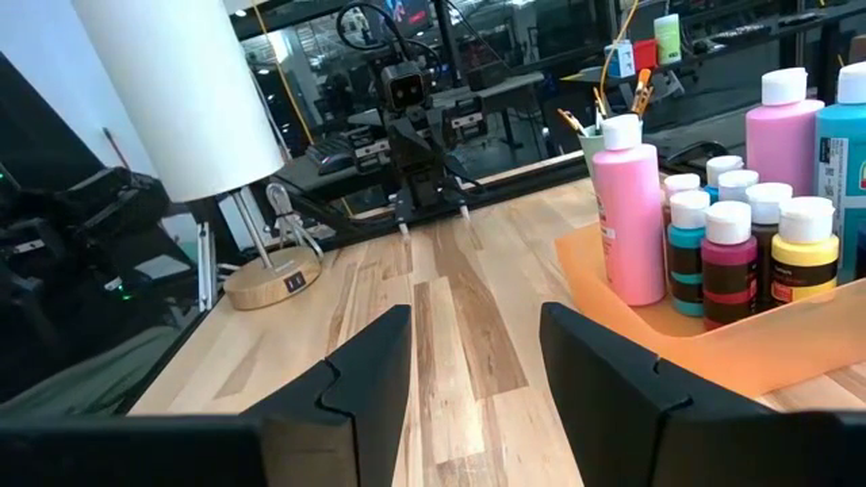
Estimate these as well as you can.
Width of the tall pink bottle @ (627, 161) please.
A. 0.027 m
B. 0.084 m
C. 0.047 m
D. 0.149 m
C
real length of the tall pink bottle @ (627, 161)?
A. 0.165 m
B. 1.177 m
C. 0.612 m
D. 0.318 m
A
